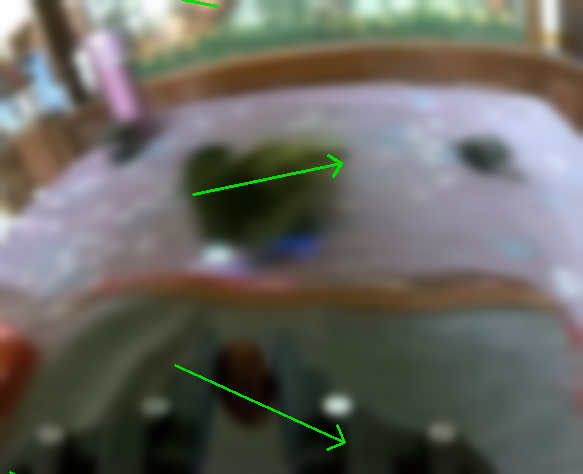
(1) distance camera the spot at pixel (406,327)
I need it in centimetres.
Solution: 20.4 centimetres.
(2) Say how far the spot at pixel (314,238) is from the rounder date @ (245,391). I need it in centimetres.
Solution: 19.7 centimetres.
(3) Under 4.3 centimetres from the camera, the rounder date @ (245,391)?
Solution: No.
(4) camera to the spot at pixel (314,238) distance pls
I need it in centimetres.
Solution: 28.9 centimetres.
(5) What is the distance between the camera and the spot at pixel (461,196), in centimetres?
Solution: 30.9 centimetres.
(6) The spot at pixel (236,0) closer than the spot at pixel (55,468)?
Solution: No.
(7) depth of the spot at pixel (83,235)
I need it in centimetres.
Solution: 36.6 centimetres.
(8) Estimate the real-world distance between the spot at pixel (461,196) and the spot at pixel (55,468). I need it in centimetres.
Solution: 34.9 centimetres.
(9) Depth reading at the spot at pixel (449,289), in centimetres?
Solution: 21.1 centimetres.
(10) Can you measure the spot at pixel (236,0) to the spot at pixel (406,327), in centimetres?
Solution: 133.8 centimetres.
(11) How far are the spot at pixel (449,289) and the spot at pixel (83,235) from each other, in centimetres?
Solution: 39.1 centimetres.
